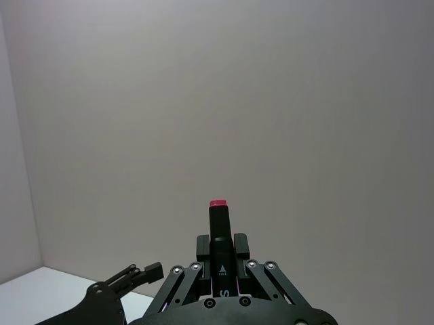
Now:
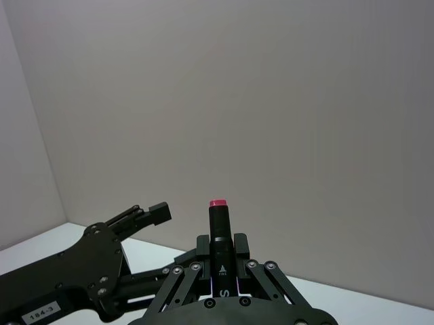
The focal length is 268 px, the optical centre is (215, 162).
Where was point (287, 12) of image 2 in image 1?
[265, 101]
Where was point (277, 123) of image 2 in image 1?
[256, 188]
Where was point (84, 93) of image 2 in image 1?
[78, 143]
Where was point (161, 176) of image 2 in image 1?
[147, 226]
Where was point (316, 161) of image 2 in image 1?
[289, 223]
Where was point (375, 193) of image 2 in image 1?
[338, 254]
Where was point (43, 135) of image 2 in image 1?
[29, 177]
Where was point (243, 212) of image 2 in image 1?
hidden
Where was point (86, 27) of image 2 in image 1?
[88, 87]
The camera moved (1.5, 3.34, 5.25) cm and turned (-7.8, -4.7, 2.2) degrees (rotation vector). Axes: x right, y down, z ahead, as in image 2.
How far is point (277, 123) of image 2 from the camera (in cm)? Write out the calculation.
Match in image 1: (256, 188)
Lens distortion: small
Corrected for the turn = (256, 188) rotated by (7.8, 4.7, -2.2) degrees = (279, 150)
Shift in y = 150 - 123 = 27 px
Pixels from centre = 150 - 162 = -12 px
Depth = (focal length * move down - pixels from centre * move ahead) / shift = (268 * 3.34 - (-12) * 5.25) / 27 = (895.12 - (-63)) / 27 = 958.12 / 27 = 35.5 cm
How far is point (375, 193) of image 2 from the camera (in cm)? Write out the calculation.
Match in image 1: (338, 254)
Lens distortion: small
Corrected for the turn = (338, 254) rotated by (7.8, 4.7, -2.2) degrees = (363, 213)
Shift in y = 213 - 193 = 20 px
Pixels from centre = 213 - 162 = 51 px
Depth = (focal length * move down - pixels from centre * move ahead) / shift = (268 * 3.34 - 51 * 5.25) / 20 = (895.12 - 267.75) / 20 = 627.37 / 20 = 31.4 cm
